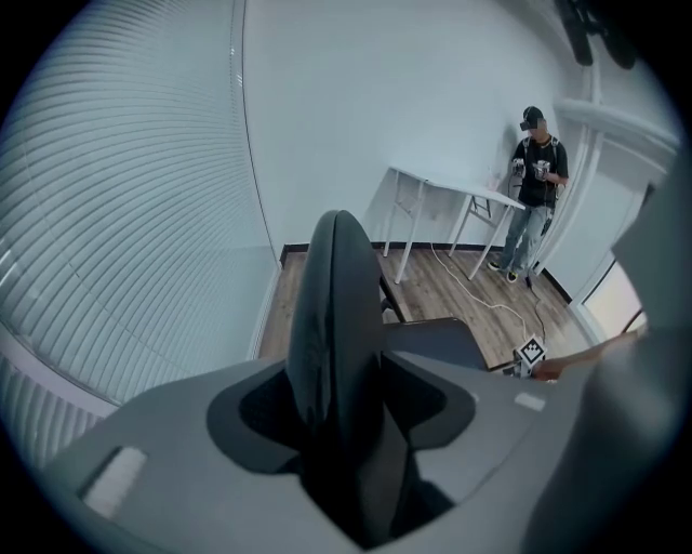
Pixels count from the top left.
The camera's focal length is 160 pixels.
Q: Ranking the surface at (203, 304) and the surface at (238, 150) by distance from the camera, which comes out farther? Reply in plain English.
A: In terms of distance to the camera, between the surface at (203, 304) and the surface at (238, 150) the larger belongs to the surface at (238, 150).
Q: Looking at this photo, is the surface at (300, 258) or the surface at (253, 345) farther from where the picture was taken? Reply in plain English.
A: Comparing the surface at (253, 345) and the surface at (300, 258), the more distant object is the surface at (300, 258).
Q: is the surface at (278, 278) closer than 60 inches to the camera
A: Yep
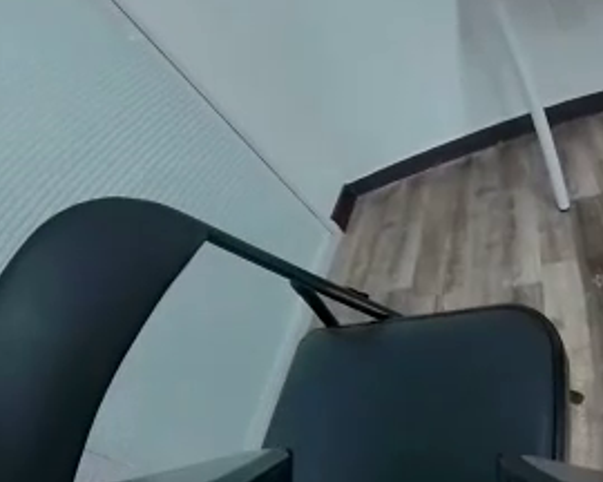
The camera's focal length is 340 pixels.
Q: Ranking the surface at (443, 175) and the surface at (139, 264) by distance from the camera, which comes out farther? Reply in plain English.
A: In terms of distance to the camera, between the surface at (443, 175) and the surface at (139, 264) the larger belongs to the surface at (443, 175).
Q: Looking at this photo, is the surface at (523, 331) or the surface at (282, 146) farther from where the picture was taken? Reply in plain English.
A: Comparing the surface at (282, 146) and the surface at (523, 331), the more distant object is the surface at (282, 146).
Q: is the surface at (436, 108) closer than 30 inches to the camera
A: Nope
